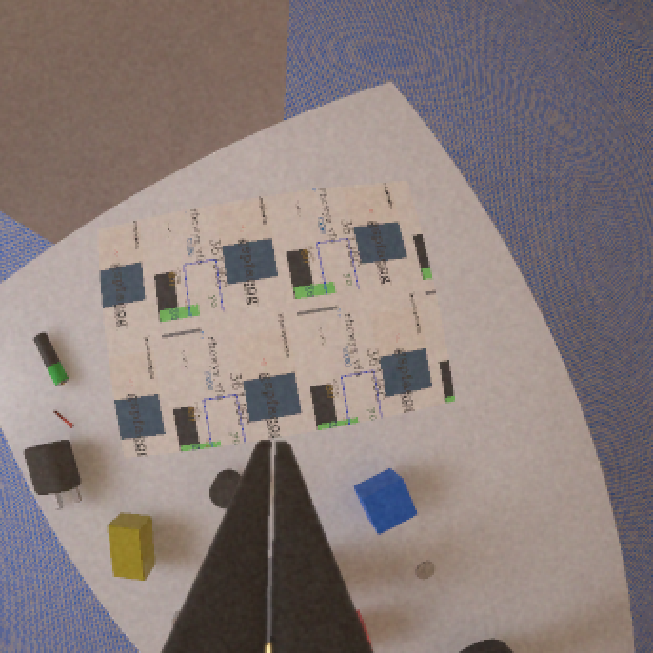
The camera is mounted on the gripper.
how far left or right do the fingers have to go to be in line with the block at [132, 545]
a. right by 12.1 cm b. left by 12.1 cm

b

Are my fingertips within 60 cm of the battery?
a. No b. Yes

b

sideways move needed to align with the cap at [223, 488]?
a. right by 4.4 cm b. left by 4.4 cm

b

how far to strafe and how far to raise or lower to aim at the block at [385, 499]
a. left by 8.2 cm; up by 18.5 cm b. left by 8.2 cm; down by 18.5 cm c. right by 8.2 cm; down by 18.5 cm d. right by 8.2 cm; up by 18.5 cm

c

camera image wise should i go up or down to be aiming at the charger
a. down b. up

a

How big is the sideways gap from the hand to pixel [400, 210], and which way?
a. right by 11.1 cm b. left by 11.1 cm

a

How far do I need to slide sideways to line up with the coin at [425, 570]?
a. right by 13.6 cm b. left by 13.6 cm

a

